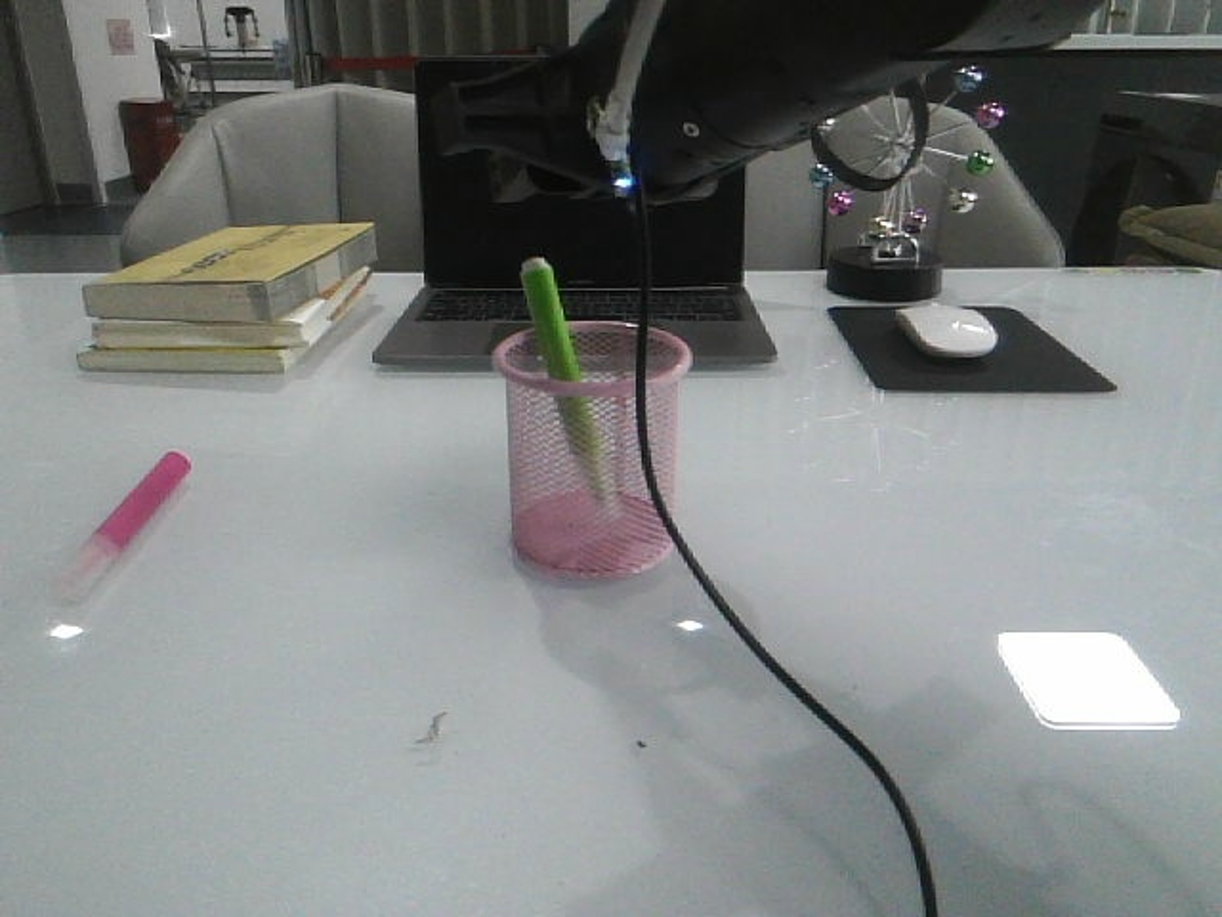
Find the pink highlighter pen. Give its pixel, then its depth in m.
(130, 520), 0.463 m
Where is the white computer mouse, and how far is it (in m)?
(936, 329), 0.703 m
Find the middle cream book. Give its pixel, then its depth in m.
(296, 325), 0.698 m
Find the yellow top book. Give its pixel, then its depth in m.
(170, 276), 0.726 m
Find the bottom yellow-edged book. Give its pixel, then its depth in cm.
(94, 358), 69.7 cm
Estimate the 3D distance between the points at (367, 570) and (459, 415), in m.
0.194
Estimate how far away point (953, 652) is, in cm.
38.8
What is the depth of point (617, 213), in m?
0.866
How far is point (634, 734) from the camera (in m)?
0.346
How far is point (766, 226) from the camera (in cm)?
111.9
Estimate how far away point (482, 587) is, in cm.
43.7
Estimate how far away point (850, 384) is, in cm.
67.2
